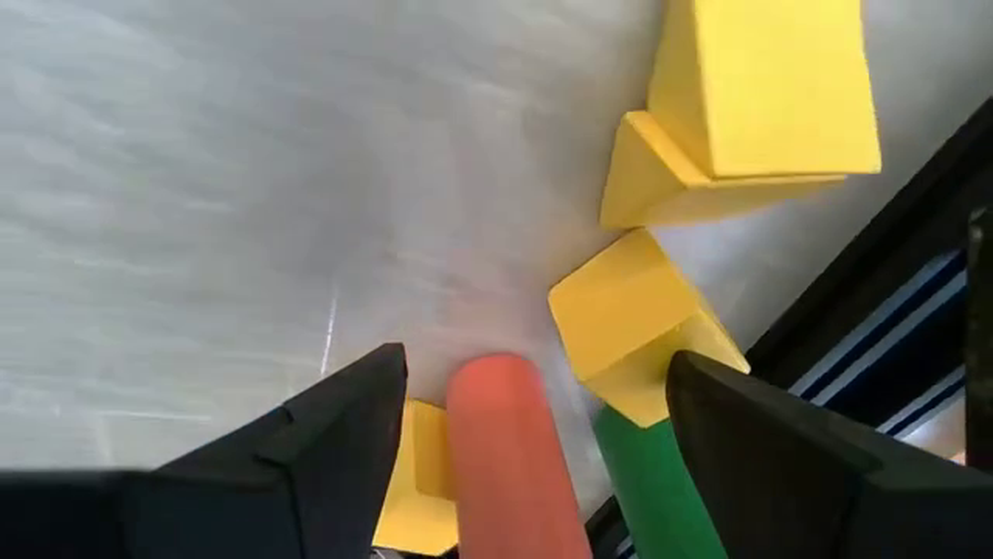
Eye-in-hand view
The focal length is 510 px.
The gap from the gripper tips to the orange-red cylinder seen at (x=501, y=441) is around 2 cm.
